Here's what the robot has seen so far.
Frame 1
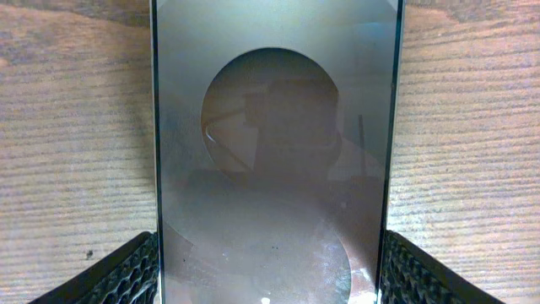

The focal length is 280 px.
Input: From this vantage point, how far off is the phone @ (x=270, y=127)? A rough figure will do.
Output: around 9cm
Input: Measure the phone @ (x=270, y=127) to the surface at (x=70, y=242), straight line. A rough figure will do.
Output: around 11cm
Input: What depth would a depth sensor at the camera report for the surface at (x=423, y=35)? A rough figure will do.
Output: around 10cm
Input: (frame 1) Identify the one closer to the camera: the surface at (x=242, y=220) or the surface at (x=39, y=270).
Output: the surface at (x=242, y=220)
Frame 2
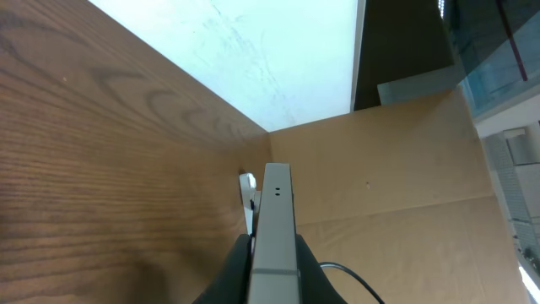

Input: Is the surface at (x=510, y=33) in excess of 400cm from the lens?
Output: no
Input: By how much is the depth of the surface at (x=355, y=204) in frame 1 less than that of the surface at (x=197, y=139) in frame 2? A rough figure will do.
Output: 47cm
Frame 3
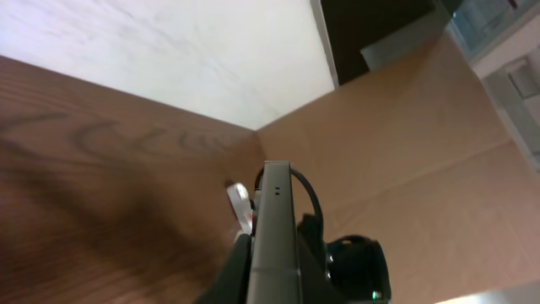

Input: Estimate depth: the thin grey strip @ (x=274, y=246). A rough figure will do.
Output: around 8cm
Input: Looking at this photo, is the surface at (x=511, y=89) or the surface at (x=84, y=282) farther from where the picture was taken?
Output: the surface at (x=511, y=89)
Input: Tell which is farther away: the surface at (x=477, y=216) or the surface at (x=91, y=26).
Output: the surface at (x=477, y=216)
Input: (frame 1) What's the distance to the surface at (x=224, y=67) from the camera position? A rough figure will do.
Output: around 9cm
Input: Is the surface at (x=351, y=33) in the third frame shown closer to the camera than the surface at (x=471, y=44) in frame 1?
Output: no
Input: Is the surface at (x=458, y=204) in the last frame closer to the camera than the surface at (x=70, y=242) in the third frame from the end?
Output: no
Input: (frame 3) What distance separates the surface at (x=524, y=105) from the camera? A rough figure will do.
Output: around 248cm
